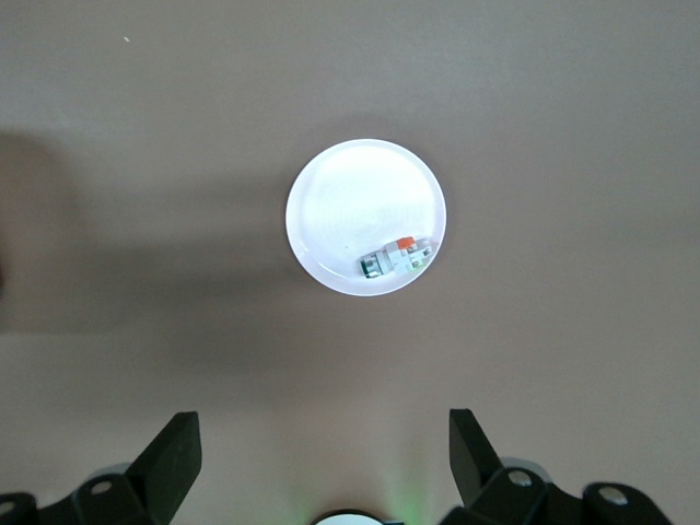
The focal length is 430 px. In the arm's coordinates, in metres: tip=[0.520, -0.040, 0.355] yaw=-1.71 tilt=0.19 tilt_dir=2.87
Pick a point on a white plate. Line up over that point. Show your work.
White plate: pixel (365, 194)
Going straight down, the gripper lands at: (347, 222)
Offset right in the picture: about 0.021 m
Offset up in the picture: about 0.034 m
Picture right, in the arm's axes = (cos(yaw), sin(yaw)) = (cos(-1.71), sin(-1.71)) = (-0.139, -0.990)
Picture up, in the arm's axes = (-sin(yaw), cos(yaw)) = (0.990, -0.139)
Move = offset right * picture right + offset up * picture up = 0.021 * (-0.139, -0.990) + 0.034 * (0.990, -0.139) = (0.031, -0.026) m
Target = tip + move = (0.520, -0.040) + (0.031, -0.026) = (0.551, -0.066) m
Length of the move = sqrt(0.031^2 + (-0.026)^2) = 0.040 m
Lined up already (within 0.02 m)? 0.040 >= 0.02, so no
